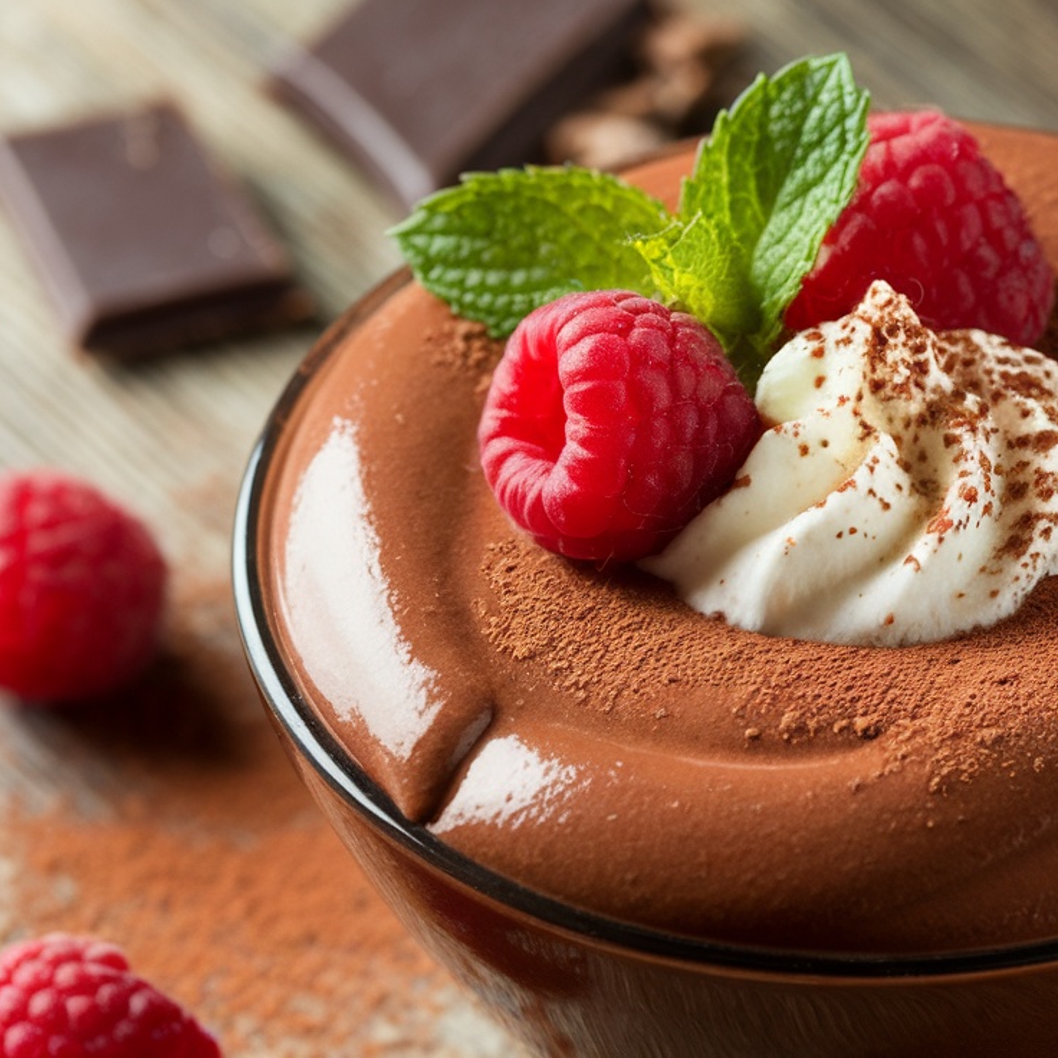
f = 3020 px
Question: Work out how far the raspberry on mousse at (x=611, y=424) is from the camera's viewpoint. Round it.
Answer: About 23 centimetres

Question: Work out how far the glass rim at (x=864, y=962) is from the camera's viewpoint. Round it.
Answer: About 21 centimetres

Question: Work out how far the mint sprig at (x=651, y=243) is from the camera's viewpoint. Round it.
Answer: About 24 centimetres

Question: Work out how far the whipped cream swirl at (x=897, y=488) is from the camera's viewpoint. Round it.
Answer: About 23 centimetres

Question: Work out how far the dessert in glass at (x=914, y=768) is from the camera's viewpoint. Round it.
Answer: About 22 centimetres

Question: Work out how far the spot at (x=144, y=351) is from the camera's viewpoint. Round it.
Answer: About 35 centimetres

